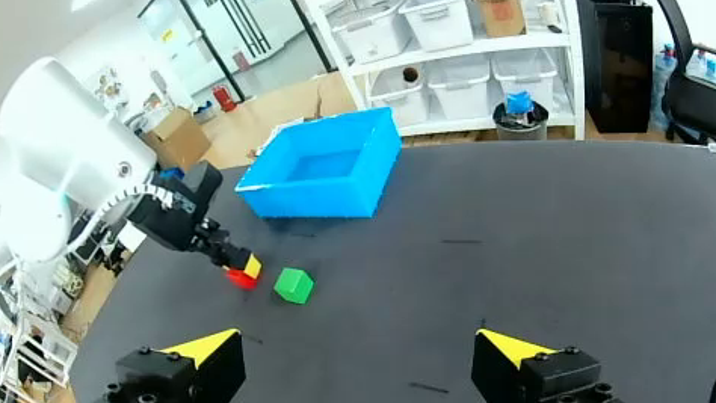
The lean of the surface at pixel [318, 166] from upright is 87°.
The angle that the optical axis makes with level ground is 38°.
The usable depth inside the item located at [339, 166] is 6.9 centimetres.
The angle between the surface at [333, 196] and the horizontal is 88°.
